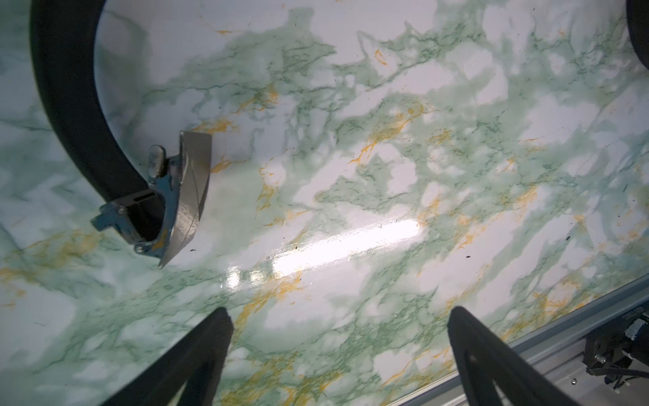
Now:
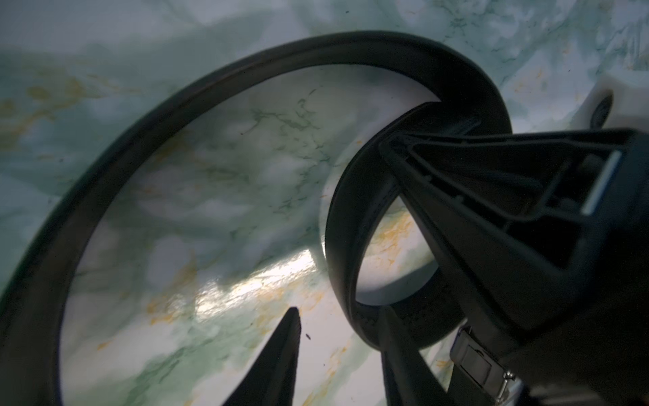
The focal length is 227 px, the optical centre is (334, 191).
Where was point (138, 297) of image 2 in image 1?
[412, 214]
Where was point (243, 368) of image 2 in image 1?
[439, 264]
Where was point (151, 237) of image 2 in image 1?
[424, 184]
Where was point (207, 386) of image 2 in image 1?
[424, 269]
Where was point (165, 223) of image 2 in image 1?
[429, 178]
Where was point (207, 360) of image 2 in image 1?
[427, 254]
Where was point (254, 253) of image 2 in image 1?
[458, 200]
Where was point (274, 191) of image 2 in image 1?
[473, 168]
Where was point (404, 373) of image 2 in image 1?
on the gripper
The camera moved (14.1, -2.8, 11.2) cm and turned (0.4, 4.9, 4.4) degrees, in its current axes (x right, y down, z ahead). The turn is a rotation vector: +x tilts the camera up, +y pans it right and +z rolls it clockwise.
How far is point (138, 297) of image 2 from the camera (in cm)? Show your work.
In image 1: (412, 214)
Lens distortion: small
Corrected for the turn = (412, 214) rotated by (-0.4, -4.9, -4.4) degrees = (392, 210)
Disparity in x = 392 - 138 = 254 px
Pixels from centre = 392 - 334 = 58 px
Depth = (focal length * move right - pixels from centre * move ahead) / disparity = (227 * 14.1 - 58 * 11.2) / 254 = (3200.7 - 649.6) / 254 = 2551.1 / 254 = 10.0 cm
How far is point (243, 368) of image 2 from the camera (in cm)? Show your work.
In image 1: (439, 264)
Lens distortion: small, but non-square pixels can throw off triangulation
Depth by eye ≈ 12.4 cm
